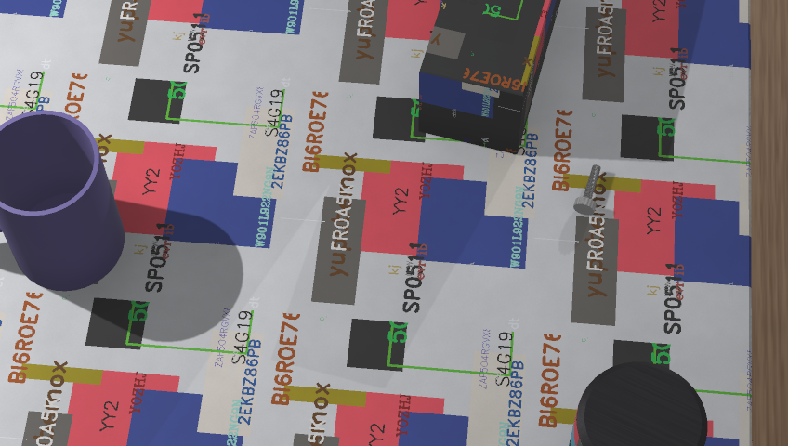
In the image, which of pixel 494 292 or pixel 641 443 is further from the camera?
pixel 494 292

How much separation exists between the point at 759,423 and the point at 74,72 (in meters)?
1.04

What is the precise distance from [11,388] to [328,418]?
0.20 metres

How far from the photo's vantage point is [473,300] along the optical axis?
112.8 cm

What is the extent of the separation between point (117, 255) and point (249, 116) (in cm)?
13.8

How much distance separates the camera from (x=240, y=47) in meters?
1.22

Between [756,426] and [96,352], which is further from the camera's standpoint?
[756,426]

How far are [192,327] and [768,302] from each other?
1.07 m

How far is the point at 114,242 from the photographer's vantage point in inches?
44.27

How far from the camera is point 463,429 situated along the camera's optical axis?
3.565ft

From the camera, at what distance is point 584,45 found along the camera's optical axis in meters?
1.22

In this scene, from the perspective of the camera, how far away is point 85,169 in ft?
3.69

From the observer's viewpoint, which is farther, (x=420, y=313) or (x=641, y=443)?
(x=420, y=313)

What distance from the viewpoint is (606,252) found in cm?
114.3

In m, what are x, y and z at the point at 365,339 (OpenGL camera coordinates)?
(-0.018, -0.075, -1.116)

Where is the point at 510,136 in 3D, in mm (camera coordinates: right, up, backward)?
(78, 58, -1158)

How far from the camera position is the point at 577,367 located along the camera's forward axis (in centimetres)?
110.6
